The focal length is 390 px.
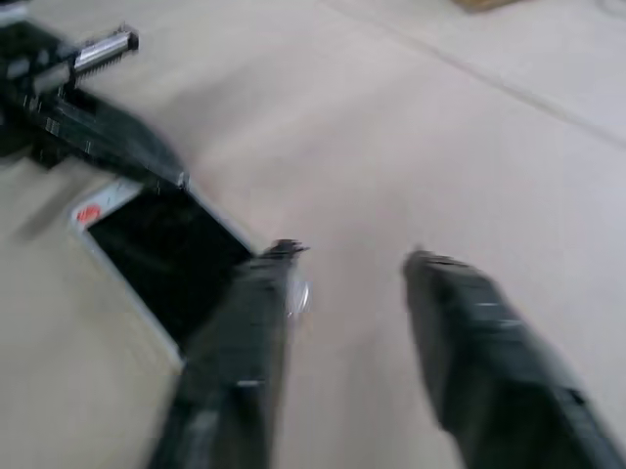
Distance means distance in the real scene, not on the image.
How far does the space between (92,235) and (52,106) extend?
2.41 inches

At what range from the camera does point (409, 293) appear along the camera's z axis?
0.095 m

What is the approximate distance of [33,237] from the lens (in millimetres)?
192

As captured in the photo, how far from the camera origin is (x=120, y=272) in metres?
0.176

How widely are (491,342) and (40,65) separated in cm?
20.1

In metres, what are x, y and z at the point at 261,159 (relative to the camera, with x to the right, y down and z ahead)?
(-0.026, -0.042, 0.217)

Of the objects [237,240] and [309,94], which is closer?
[237,240]

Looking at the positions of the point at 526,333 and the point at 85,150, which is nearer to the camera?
the point at 526,333

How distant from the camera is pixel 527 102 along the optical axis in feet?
0.778

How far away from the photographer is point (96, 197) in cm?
20.0

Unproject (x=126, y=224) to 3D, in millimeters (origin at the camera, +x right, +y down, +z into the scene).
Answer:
(-89, -5, 190)

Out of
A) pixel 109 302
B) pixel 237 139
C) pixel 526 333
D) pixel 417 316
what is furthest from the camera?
pixel 237 139

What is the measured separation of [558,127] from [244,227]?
7.44 inches

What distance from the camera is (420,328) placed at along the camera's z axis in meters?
0.085

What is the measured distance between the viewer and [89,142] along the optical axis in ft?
0.565

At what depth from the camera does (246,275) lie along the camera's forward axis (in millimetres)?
79

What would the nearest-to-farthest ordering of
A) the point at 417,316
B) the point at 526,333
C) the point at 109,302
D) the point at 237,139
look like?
the point at 526,333, the point at 417,316, the point at 109,302, the point at 237,139

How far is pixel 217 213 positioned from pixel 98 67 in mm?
98

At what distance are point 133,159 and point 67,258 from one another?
0.059 m

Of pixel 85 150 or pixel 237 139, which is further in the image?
pixel 237 139

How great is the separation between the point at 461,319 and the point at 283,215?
134 mm

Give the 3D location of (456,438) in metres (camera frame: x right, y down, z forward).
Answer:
(0.027, 0.037, 0.069)

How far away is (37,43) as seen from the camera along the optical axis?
16.7 cm
